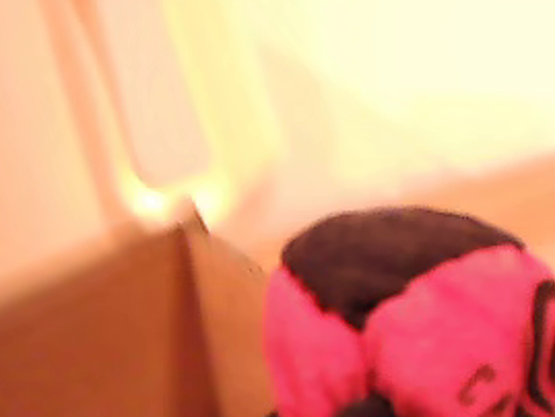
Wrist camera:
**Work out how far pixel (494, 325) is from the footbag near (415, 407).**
0.011 m

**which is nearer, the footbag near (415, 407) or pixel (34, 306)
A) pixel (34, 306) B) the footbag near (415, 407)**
B)

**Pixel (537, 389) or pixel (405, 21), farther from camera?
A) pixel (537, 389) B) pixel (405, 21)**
B)

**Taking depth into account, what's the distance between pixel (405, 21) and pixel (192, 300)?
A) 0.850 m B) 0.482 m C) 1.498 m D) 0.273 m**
D)

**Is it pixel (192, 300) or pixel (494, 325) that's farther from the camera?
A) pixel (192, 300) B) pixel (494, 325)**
A)

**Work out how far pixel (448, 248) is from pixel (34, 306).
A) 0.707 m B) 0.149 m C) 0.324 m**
C)

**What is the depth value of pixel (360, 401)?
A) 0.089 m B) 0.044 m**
A)

